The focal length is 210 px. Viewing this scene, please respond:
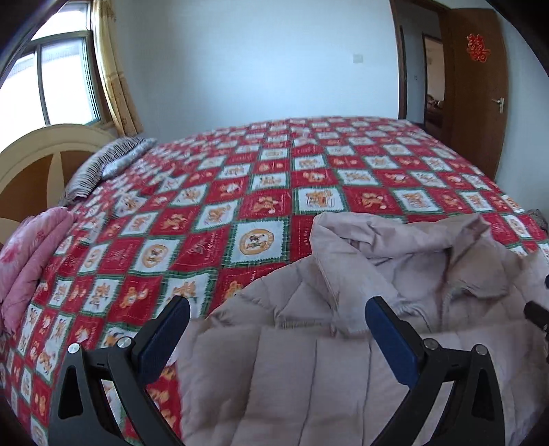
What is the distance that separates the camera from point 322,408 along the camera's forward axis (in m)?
0.111

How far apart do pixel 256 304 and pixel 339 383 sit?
108 mm

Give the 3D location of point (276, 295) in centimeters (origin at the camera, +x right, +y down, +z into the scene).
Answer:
(0.0, 5.9, 20.6)

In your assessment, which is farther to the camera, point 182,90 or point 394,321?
point 182,90

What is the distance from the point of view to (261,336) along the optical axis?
166mm

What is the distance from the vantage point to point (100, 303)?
252 millimetres

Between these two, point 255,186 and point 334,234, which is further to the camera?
point 255,186

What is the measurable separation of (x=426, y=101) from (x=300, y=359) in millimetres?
4510

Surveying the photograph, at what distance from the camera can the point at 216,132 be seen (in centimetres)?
101.4

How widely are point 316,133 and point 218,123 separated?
4.626 feet

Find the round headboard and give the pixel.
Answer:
(41, 161)

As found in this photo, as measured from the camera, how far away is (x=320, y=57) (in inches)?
52.49

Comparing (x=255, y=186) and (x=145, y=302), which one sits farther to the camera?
(x=255, y=186)

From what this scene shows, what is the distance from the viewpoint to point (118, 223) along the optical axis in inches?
16.47

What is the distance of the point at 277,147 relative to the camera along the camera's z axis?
0.635m

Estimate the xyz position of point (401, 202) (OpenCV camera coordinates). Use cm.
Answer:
(23.1, -6.3, 33.8)

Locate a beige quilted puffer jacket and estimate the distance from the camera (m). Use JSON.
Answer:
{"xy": [343, 371], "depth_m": 0.136}

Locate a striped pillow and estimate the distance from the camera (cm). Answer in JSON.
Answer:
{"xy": [103, 165], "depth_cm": 79.5}

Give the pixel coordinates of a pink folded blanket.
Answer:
(27, 254)

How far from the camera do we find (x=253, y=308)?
0.639ft

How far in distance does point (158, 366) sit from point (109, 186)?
1.005 m
